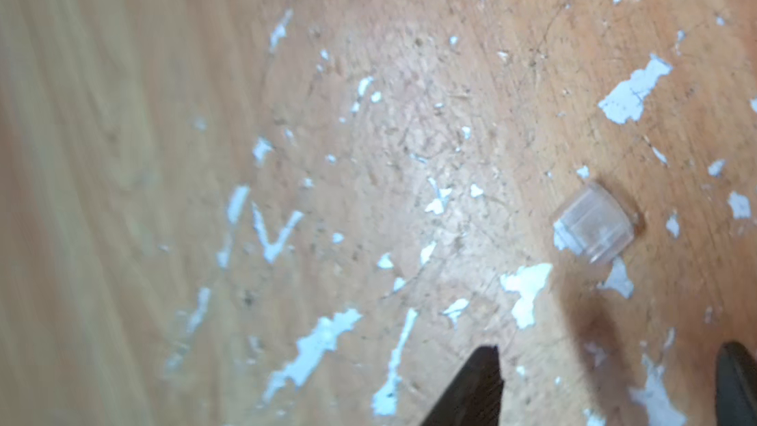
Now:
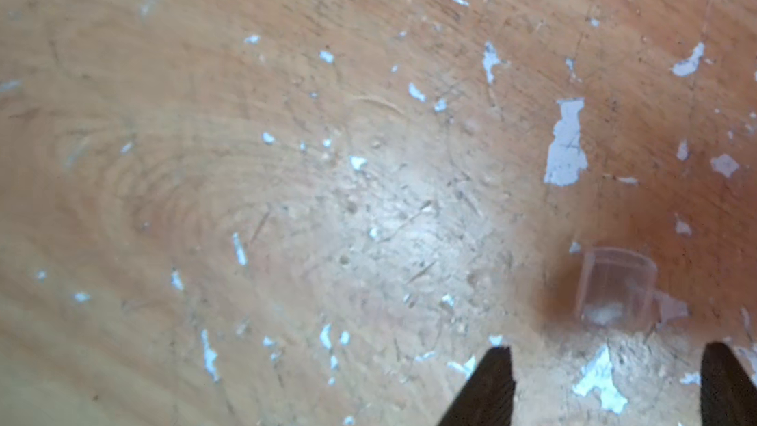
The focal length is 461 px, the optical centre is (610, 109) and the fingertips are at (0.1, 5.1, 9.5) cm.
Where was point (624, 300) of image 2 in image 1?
[589, 243]
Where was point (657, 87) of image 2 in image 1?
[731, 104]
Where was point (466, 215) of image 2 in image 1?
[525, 81]
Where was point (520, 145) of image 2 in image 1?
[601, 65]
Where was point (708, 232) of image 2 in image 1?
[689, 246]
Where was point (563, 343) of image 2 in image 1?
[519, 235]
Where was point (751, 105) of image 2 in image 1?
out of view
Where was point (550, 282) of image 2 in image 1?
[546, 182]
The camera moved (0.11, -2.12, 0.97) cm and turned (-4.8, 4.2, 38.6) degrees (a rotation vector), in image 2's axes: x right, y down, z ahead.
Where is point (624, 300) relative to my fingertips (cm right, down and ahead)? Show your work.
Same point in image 1: (589, 243)
Lens distortion: small
Corrected for the turn = (589, 243) rotated by (4.8, -4.2, -38.6) degrees = (632, 200)
Shift in y = 200 - 300 = -100 px
Pixels from centre = 200 - 109 = 91 px
Depth = (focal length * move down - pixels from centre * move ahead) / shift = (461 * (-2.12) - 91 * 0.97) / (-100) = (-977.32 - 88.27) / (-100) = -1065.59 / (-100) = 10.7 cm
Right of the camera ≈ 0.3 cm
Down from the camera ≈ 4.1 cm
From the fingertips = (right, down, depth) - fingertips = (0.3, 4.1, 10.7) - (0.1, 5.1, 9.5) = (0.2, -1.0, 1.2) cm
Between the fingers? maybe
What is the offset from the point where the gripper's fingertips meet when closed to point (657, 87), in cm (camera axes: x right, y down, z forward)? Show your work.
Same point in image 1: (731, 104)
Lens distortion: small
Corrected for the turn = (731, 104) rotated by (4.8, -4.2, -38.6) degrees = (657, 5)
Shift in y = 5 - 87 = -82 px
Pixels from centre = 5 - 109 = -104 px
Depth = (focal length * move down - pixels from centre * move ahead) / shift = (461 * (-2.12) - (-104) * 0.97) / (-82) = (-977.32 - (-100.88)) / (-82) = -876.44 / (-82) = 10.7 cm
Right of the camera = (x - centre x) * depth / focal length = (657 - 610) * 10.7 / 461 = 1.1 cm
Down from the camera = (y - centre y) * depth / focal length = (87 - 109) * 10.7 / 461 = -0.5 cm
From the fingertips = (right, down, depth) - fingertips = (1.1, -0.5, 10.7) - (0.1, 5.1, 9.5) = (1.0, -5.6, 1.2) cm
Between the fingers? no
